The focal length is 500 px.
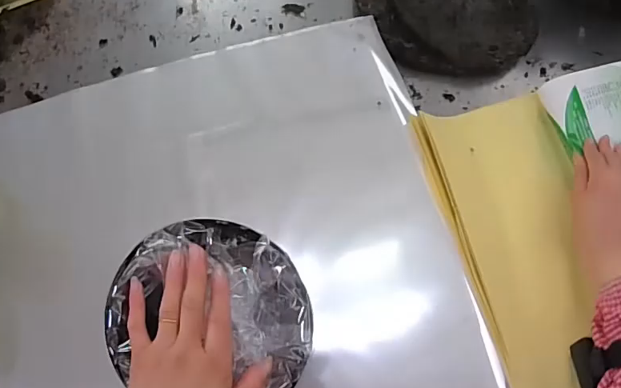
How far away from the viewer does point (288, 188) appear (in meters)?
0.484

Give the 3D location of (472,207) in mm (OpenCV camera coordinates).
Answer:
(172, 16, 507)

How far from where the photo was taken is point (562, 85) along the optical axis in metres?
0.524

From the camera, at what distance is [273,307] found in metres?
0.398

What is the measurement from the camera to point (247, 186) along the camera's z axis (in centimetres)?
48.5

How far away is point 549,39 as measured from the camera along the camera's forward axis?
0.610 m

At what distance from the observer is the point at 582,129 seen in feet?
1.666

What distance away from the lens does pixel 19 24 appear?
553 mm

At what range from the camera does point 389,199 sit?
0.487 meters

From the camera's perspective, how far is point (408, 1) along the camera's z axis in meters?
0.557
